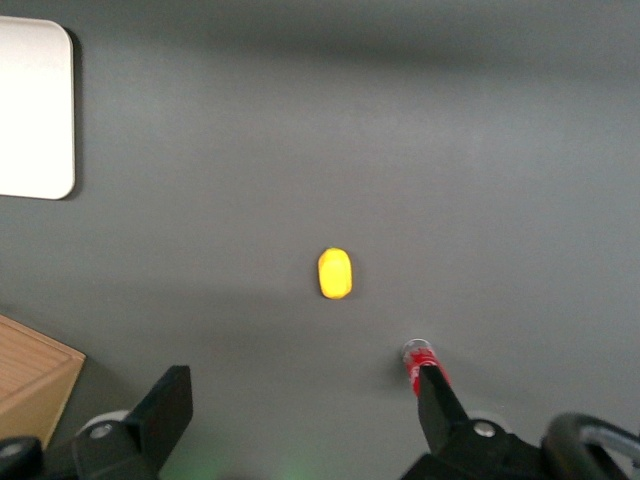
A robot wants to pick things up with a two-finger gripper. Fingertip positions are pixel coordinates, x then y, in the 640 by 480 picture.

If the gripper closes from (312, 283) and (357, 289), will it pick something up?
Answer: Yes

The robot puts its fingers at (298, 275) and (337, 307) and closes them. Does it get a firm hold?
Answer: No

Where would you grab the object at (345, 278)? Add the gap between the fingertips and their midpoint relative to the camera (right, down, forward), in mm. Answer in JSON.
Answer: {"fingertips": [[313, 271], [356, 270]], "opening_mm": 68, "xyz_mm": [16, 49, 612]}

